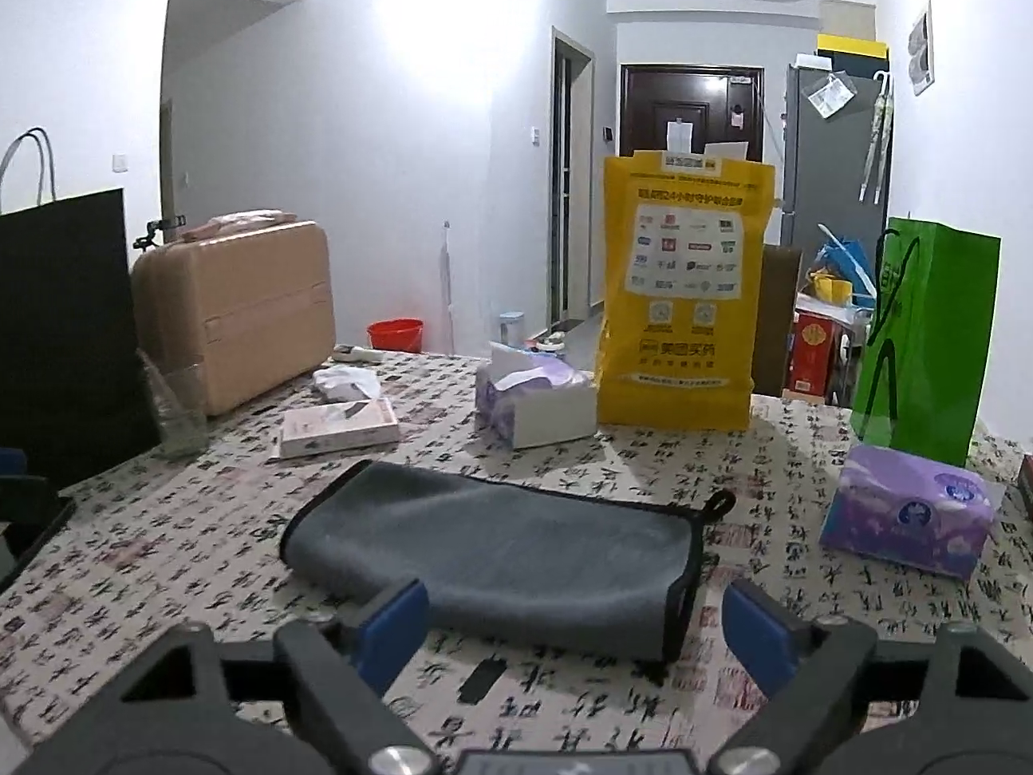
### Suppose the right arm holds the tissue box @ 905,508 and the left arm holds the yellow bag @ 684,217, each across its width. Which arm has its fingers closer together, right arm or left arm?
right arm

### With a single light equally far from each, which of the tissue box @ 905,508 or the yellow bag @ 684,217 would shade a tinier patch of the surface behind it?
the tissue box

